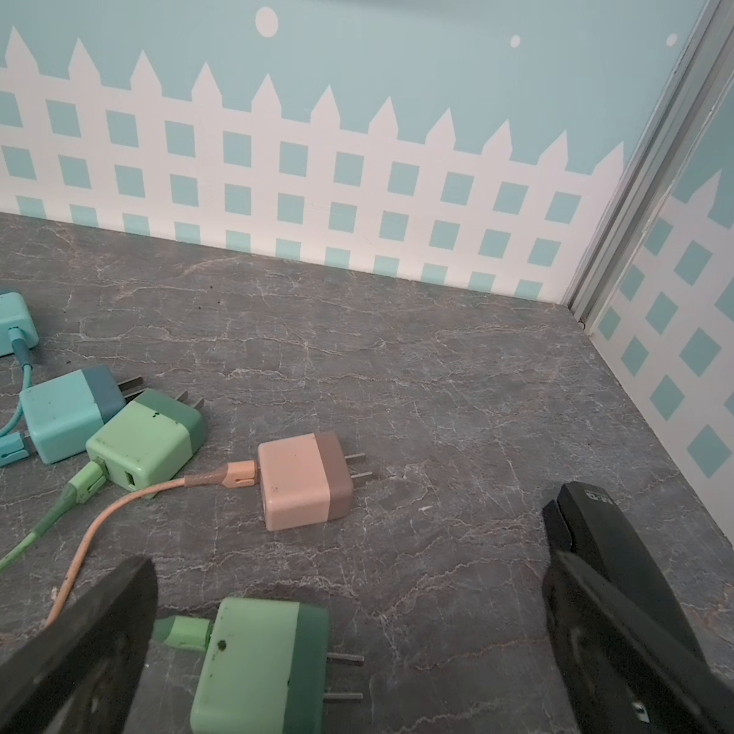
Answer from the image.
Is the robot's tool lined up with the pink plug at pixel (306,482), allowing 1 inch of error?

no

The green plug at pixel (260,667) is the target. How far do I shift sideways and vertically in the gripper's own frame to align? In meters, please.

Move the gripper 0.035 meters left and 0.078 meters down.

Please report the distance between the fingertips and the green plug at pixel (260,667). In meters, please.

I'd put it at 0.089 meters.

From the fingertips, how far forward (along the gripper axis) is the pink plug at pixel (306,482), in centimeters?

10.0 centimeters.

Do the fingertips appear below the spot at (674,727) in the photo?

No.

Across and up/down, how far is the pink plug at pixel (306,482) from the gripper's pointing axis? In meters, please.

To center the pink plug at pixel (306,482) on the tool axis, the gripper moves 0.025 meters left and 0.061 meters down.

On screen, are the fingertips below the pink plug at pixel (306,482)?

Yes.

